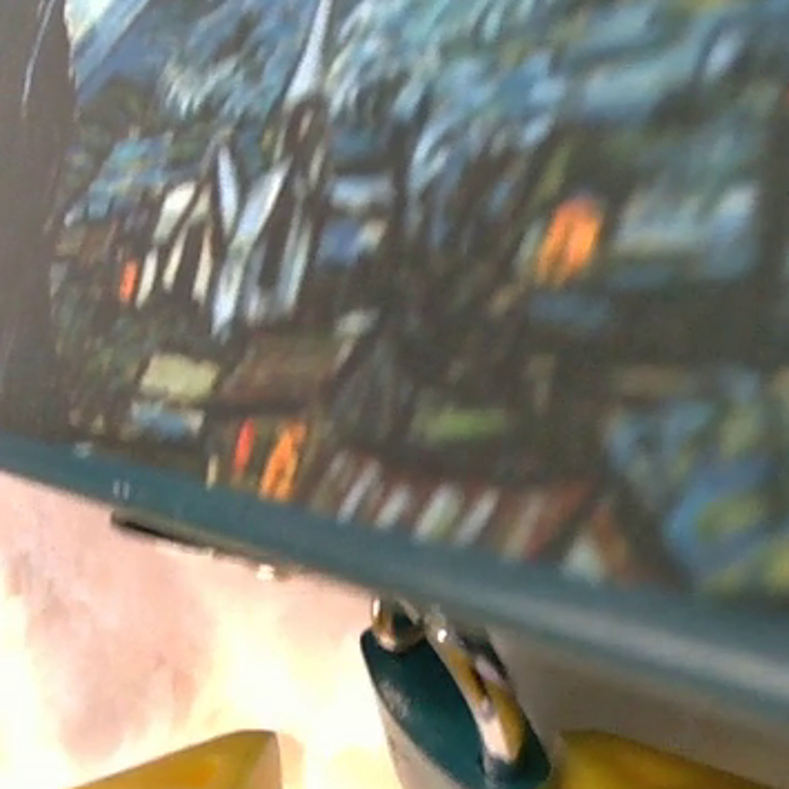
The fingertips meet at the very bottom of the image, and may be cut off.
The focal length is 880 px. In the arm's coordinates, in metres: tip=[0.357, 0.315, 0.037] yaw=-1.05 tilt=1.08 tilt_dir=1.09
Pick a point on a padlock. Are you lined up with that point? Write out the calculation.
Padlock: pixel (465, 747)
Where the gripper would land if lowered straight down: (419, 770)
Gap right in the picture: about 0.010 m
Gap up in the picture: about 0.003 m
Picture right, in the arm's axes = (cos(yaw), sin(yaw)) = (cos(-1.05), sin(-1.05)) = (0.498, -0.867)
Picture up, in the arm's axes = (-sin(yaw), cos(yaw)) = (0.867, 0.498)
Move = gap right * picture right + gap up * picture up = 0.010 * (0.498, -0.867) + 0.003 * (0.867, 0.498) = (0.008, -0.007) m
New position = tip + move = (0.357, 0.315) + (0.008, -0.007) = (0.365, 0.308) m
Distance to move = sqrt(0.008^2 + (-0.007)^2) = 0.011 m
Lined up (within 0.02 m)? 0.011 < 0.02, so yes
